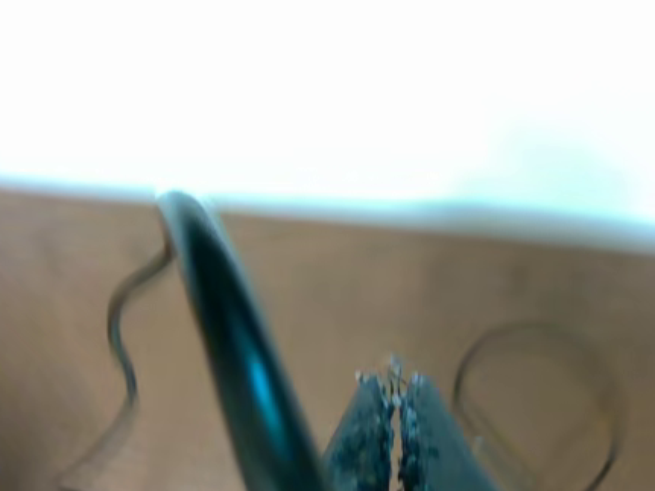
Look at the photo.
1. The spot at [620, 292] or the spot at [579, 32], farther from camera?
the spot at [620, 292]
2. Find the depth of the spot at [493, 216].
56.3 cm
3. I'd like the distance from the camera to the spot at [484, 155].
47.5 cm
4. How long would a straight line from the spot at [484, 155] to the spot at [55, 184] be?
51.0 cm
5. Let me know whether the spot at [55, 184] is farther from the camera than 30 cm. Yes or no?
yes
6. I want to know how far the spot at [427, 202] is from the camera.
56.3 cm
